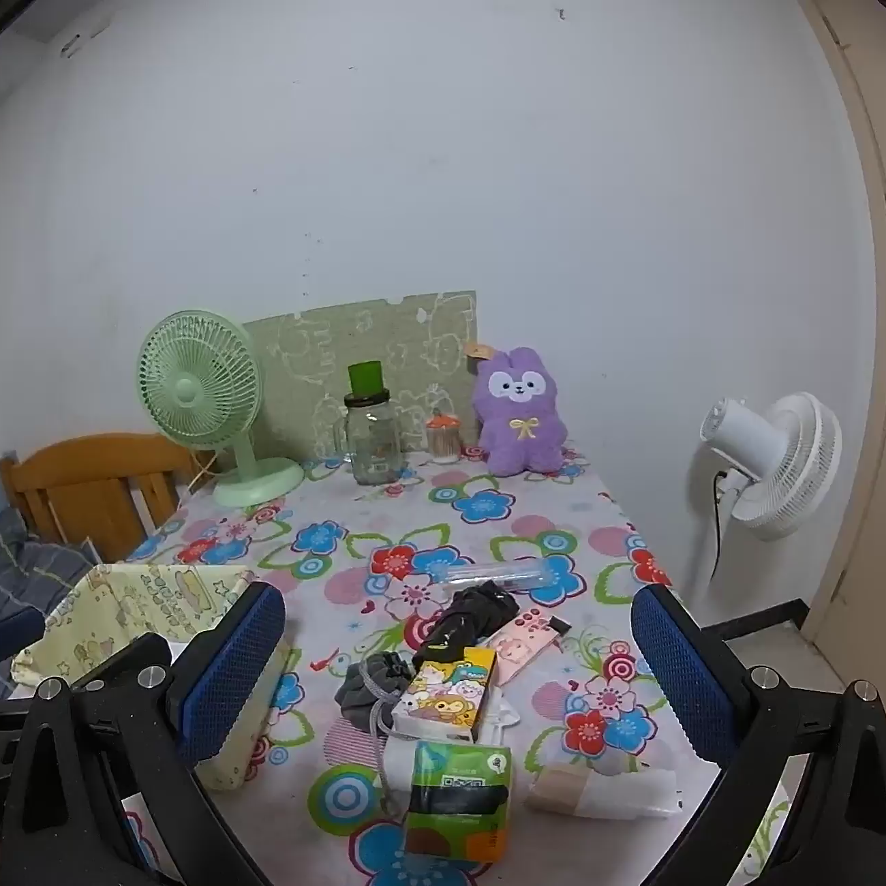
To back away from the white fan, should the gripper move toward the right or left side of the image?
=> left
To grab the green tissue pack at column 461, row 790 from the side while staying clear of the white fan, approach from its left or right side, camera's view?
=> left
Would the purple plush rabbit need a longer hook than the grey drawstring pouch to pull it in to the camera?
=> yes
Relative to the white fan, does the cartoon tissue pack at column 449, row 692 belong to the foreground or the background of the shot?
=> the foreground
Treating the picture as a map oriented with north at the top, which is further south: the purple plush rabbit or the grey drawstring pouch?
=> the grey drawstring pouch
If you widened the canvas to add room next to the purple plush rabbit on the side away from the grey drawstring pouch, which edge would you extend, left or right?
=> right
